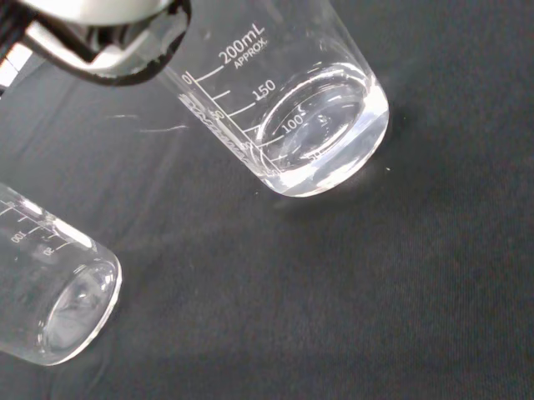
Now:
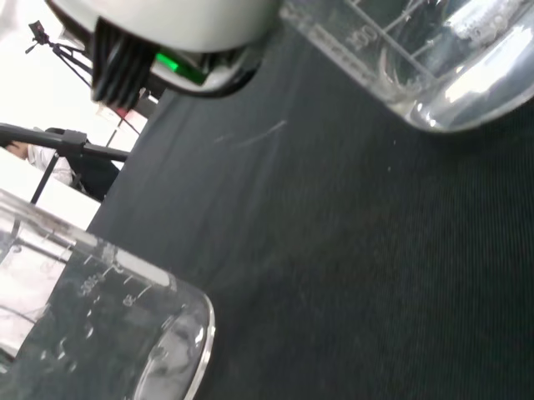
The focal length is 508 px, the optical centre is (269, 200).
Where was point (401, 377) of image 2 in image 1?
[245, 318]
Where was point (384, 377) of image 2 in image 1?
[236, 317]
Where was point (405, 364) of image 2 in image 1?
[248, 311]
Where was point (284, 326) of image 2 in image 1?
[177, 283]
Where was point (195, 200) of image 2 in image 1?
[97, 168]
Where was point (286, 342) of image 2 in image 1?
[178, 293]
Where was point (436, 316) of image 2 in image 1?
[267, 288]
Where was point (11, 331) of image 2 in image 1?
out of view
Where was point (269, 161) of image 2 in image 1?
[170, 156]
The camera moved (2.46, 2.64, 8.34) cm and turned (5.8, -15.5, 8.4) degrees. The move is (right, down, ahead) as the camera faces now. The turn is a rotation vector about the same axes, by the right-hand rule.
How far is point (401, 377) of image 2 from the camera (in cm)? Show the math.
In image 1: (245, 318)
Lens distortion: small
With the camera's turn undone = (245, 318) rotated by (-5.8, 15.5, -8.4) degrees = (408, 370)
Disparity in x = 408 − 401 = 7 px, too small to triangulate
Depth by eye ≈ 10.4 cm
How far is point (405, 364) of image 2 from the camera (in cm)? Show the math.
In image 1: (248, 311)
Lens distortion: small
With the camera's turn undone = (248, 311) rotated by (-5.8, 15.5, -8.4) degrees = (410, 362)
Disparity in x = 410 − 405 = 5 px, too small to triangulate
Depth by eye ≈ 10.6 cm
